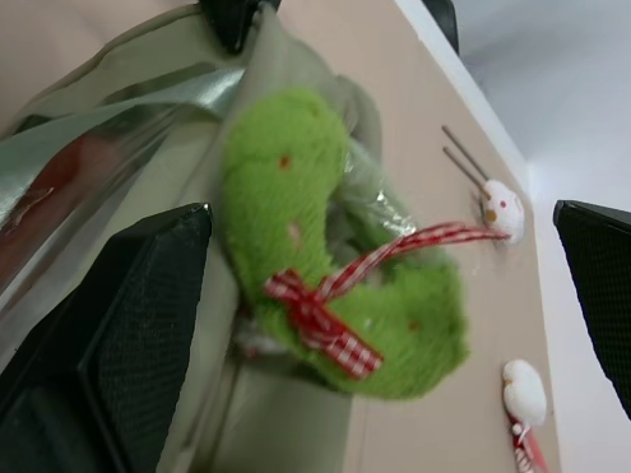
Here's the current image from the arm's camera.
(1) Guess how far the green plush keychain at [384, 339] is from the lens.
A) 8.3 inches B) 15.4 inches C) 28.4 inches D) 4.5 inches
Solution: D
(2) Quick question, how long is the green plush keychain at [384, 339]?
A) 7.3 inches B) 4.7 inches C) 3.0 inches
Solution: C
